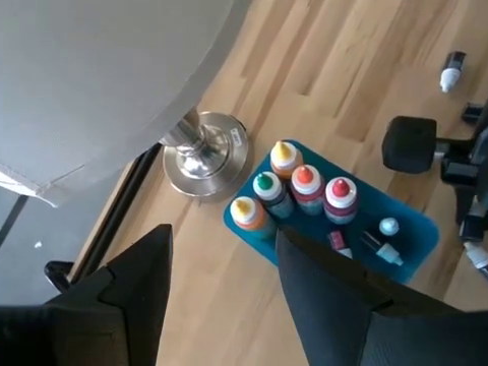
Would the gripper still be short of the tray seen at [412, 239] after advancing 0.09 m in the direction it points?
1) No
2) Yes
2) Yes

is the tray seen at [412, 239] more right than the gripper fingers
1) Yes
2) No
1) Yes

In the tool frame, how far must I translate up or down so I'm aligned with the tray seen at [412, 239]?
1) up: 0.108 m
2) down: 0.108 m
2) down: 0.108 m

